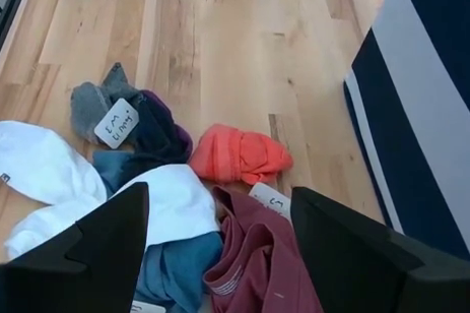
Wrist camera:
> Suppose a robot must pull the white cloth at (32, 160), not push it, so it lines up with the image centre. Which side of the white cloth at (32, 160) should the gripper hold, right or left?
right
> If this photo were flipped horizontally, which side would the white cloth at (32, 160) be on, right or left?
right
